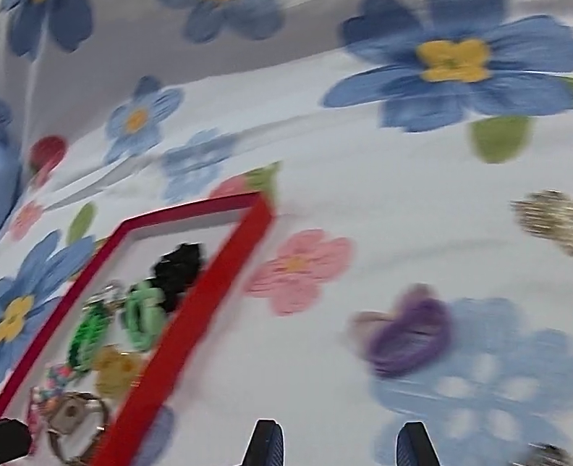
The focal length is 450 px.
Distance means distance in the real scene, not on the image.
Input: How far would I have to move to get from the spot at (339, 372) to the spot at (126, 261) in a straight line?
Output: 30.8 centimeters
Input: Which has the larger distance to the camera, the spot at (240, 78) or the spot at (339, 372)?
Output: the spot at (240, 78)
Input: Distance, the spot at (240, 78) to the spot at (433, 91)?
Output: 25.4 centimeters
